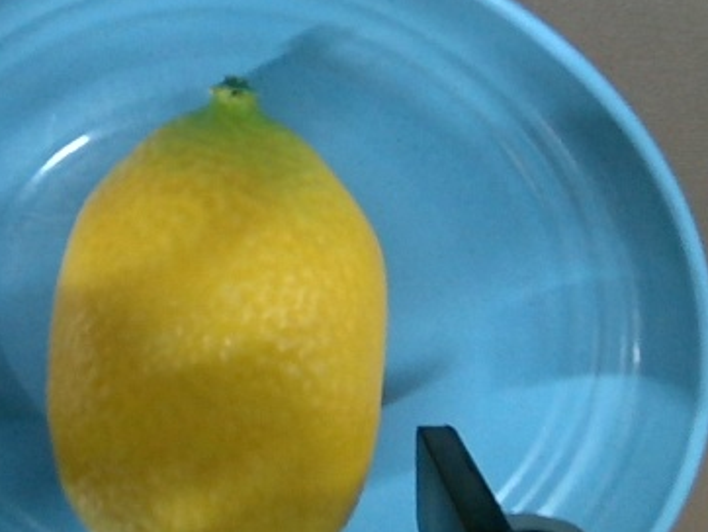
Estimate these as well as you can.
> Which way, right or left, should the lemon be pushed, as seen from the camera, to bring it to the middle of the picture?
right
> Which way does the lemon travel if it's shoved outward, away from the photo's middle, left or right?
left
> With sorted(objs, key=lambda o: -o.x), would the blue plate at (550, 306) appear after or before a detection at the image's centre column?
before
